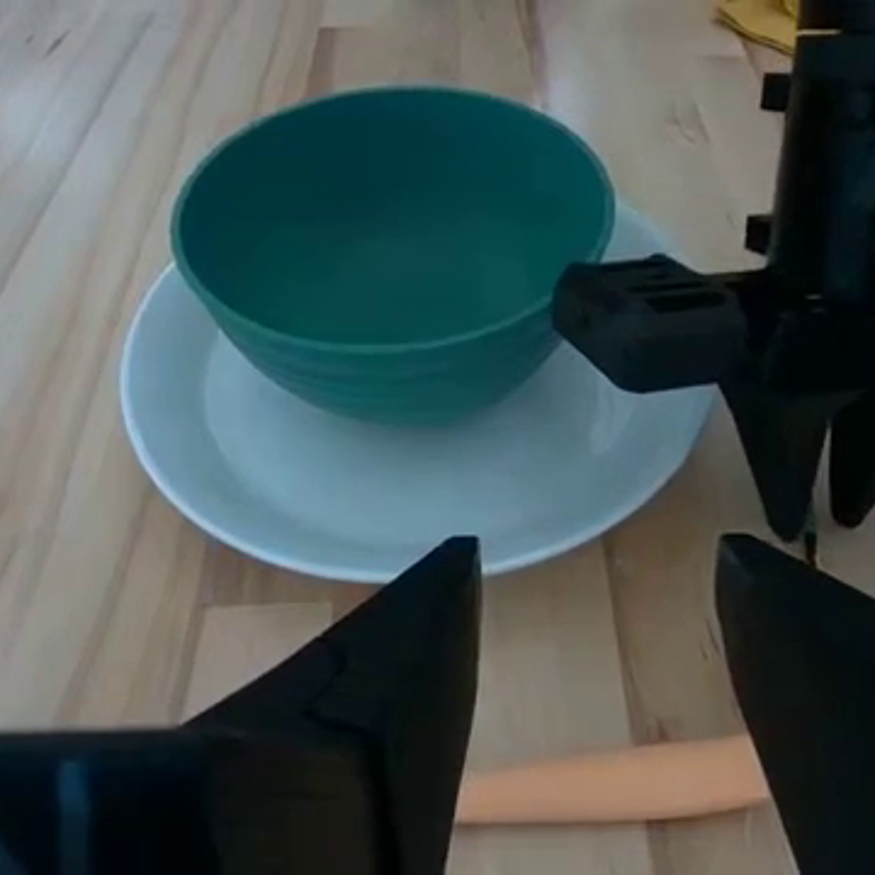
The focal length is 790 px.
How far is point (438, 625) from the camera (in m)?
0.08
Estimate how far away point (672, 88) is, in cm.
49.0
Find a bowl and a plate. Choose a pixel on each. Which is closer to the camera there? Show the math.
Bowl: pixel (387, 217), depth ≈ 32.7 cm
Plate: pixel (331, 494), depth ≈ 28.0 cm
Compare the depths: 28.0 < 32.7
Closer: plate
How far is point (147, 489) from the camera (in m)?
0.28
